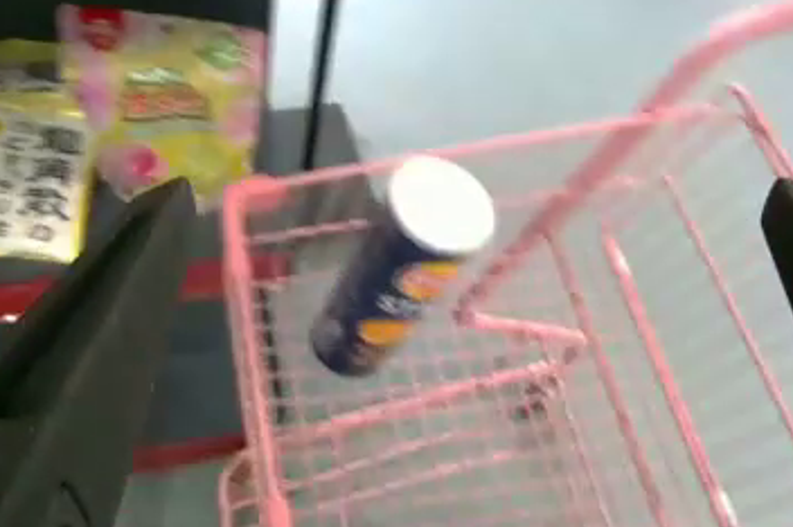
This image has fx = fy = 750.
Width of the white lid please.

Maybe 6.9 centimeters.

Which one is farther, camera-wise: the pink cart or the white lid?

The pink cart is more distant.

